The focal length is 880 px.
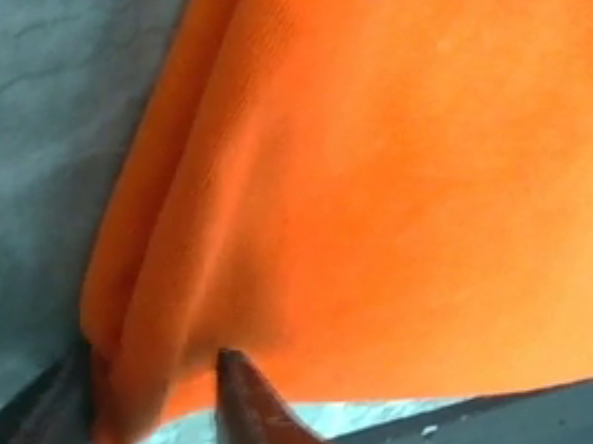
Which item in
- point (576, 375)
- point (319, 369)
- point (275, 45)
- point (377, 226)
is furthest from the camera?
point (576, 375)

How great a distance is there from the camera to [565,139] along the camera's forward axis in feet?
0.509

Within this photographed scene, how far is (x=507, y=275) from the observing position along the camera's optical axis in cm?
17.7

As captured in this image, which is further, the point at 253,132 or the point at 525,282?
the point at 525,282

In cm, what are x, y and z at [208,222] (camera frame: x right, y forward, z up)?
(-1.2, 12.2, 0.0)

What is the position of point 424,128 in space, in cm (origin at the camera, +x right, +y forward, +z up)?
(1.9, 13.8, 1.4)

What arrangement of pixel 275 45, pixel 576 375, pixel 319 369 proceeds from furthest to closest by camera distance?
pixel 576 375 > pixel 319 369 > pixel 275 45

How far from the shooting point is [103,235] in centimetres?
12.5

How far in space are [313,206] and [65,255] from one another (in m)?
0.039

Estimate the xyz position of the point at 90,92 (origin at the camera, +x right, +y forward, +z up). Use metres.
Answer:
(-0.026, 0.110, 0.016)

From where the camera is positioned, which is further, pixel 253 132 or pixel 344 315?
pixel 344 315

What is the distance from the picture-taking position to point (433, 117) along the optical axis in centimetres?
13.7

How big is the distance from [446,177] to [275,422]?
0.192 ft

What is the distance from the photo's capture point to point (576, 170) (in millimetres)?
163

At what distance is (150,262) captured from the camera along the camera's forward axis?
0.126 m

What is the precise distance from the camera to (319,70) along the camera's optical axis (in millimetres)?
118

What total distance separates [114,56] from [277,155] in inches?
1.11

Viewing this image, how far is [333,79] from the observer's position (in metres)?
0.121

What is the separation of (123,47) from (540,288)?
112 mm

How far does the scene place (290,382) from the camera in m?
0.167

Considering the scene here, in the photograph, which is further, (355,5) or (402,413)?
(402,413)

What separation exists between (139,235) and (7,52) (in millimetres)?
36
